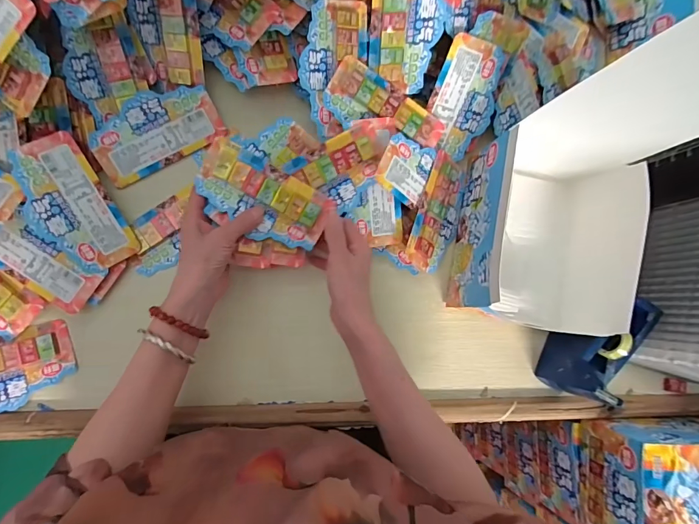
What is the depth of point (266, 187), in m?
0.405
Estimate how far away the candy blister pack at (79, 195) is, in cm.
41.3
